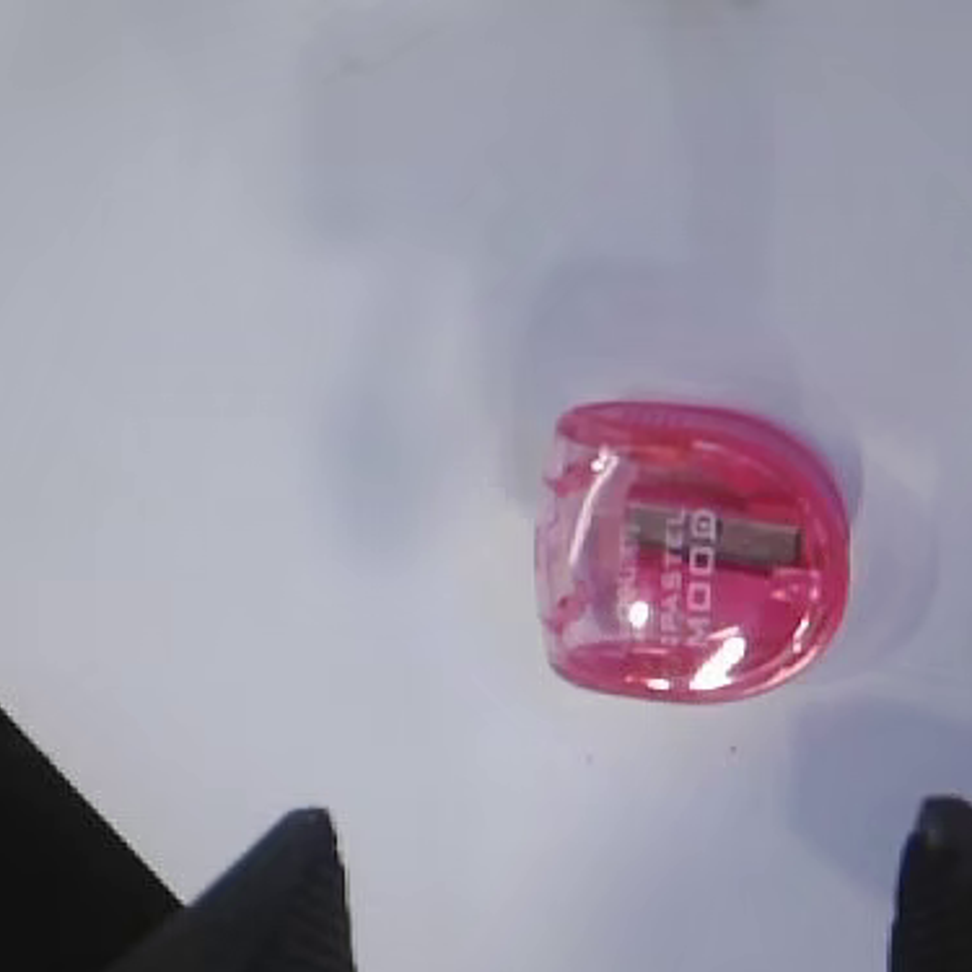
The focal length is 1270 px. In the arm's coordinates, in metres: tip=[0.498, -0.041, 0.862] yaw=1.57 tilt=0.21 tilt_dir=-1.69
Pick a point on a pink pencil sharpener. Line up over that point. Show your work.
Pink pencil sharpener: at (690, 555)
Where the gripper would land: (681, 629)
Error right in the image ≈ 0.000 m
Error up in the image ≈ 0.010 m
Image right, in the arm's axes = (cos(yaw), sin(yaw)) = (cos(1.57), sin(1.57)) = (0.001, 1.000)
Image up, in the arm's axes = (-sin(yaw), cos(yaw)) = (-1.000, 0.001)
Move = error right * image right + error up * image up = 0.000 * (0.001, 1.000) + 0.010 * (-1.000, 0.001) = (-0.010, 0.000) m
Goal = tip + move = (0.498, -0.041) + (-0.010, 0.000) = (0.488, -0.041) m
Distance to move = sqrt((-0.010)^2 + 0.000^2) = 0.010 m
Lined up already (within 0.02 m)? 0.010 < 0.02, so yes
